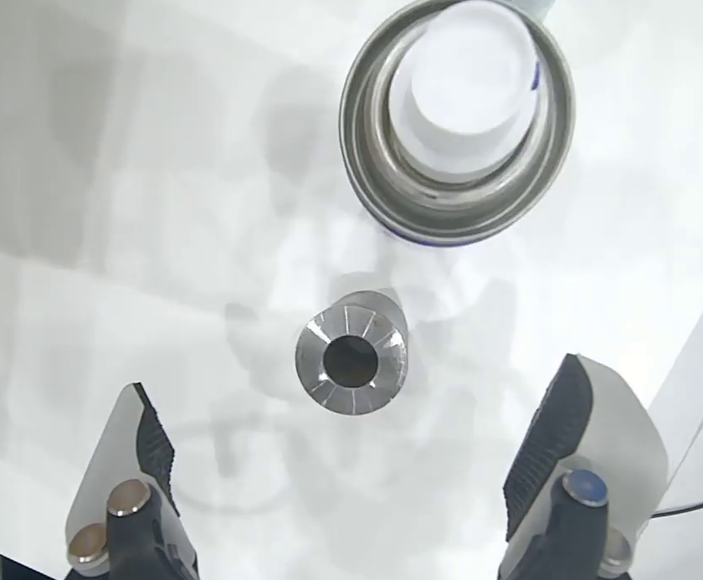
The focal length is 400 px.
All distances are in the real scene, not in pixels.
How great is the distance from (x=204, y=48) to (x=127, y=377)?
15.0 centimetres

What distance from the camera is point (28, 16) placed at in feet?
0.583

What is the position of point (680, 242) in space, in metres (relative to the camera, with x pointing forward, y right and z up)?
(0.156, 0.134, 0.020)

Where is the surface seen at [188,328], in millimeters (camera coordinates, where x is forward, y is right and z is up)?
(189, -75, -19)

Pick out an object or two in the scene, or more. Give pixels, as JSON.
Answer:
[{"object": "small metal cylinder", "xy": [352, 363]}, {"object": "spray can", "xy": [459, 123]}]

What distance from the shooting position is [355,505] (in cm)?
18.9

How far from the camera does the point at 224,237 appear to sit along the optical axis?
17.9 cm

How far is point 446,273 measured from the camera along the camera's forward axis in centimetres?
16.9

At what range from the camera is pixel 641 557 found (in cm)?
70.3

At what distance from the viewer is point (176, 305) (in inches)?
7.39

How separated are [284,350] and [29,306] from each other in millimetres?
129

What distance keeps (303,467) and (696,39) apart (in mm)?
241

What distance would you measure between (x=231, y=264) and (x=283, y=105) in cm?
6.8

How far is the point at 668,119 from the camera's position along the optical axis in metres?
0.150

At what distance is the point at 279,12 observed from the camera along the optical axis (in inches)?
6.37
